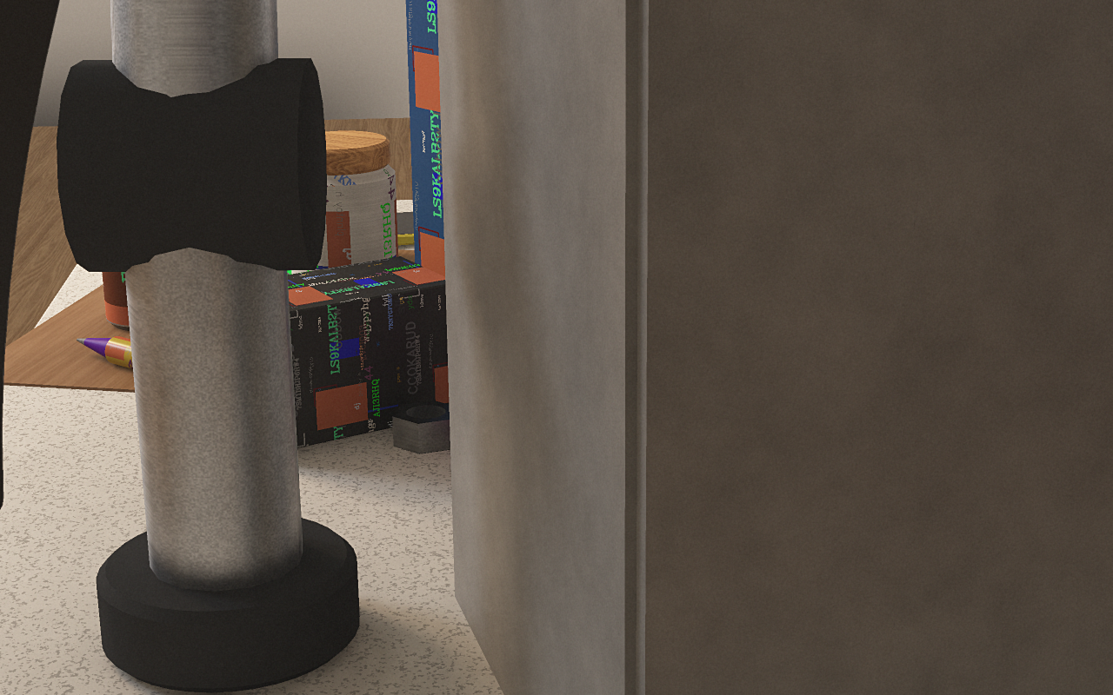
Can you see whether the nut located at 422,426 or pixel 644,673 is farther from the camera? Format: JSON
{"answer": "nut located at 422,426"}
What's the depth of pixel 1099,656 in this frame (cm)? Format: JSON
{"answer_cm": 57.2}
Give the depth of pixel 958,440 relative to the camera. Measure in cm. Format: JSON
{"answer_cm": 53.5}
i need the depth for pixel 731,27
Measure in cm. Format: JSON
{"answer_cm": 47.9}
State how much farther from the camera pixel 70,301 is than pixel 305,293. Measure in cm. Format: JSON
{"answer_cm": 26.5}
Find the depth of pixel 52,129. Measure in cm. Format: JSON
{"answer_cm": 556.4}
